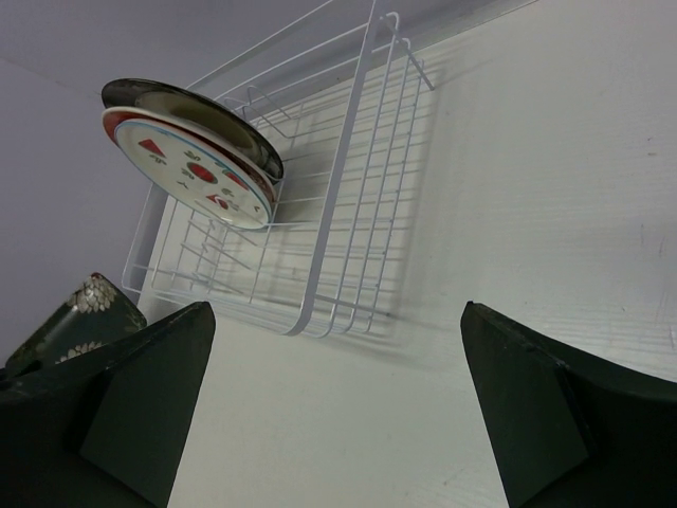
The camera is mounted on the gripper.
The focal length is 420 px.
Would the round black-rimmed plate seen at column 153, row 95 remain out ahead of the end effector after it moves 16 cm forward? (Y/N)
Y
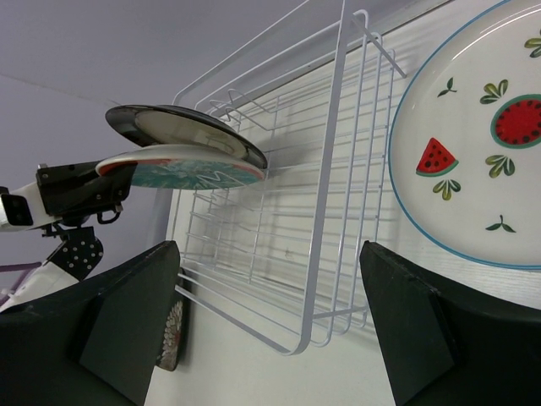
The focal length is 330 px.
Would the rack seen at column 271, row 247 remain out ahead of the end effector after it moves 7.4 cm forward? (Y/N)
Y
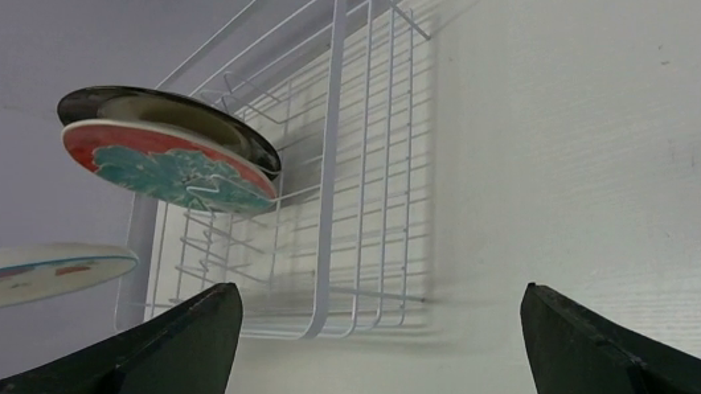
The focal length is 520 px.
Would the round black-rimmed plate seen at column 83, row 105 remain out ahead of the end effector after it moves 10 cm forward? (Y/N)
Y
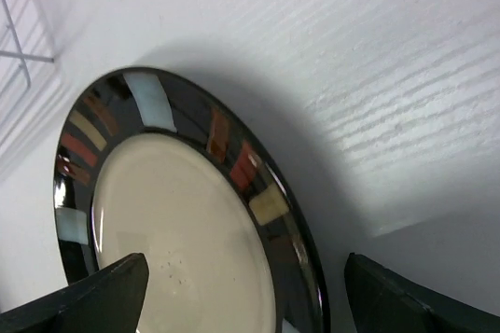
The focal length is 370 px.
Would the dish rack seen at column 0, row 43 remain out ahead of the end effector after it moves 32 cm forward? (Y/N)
N
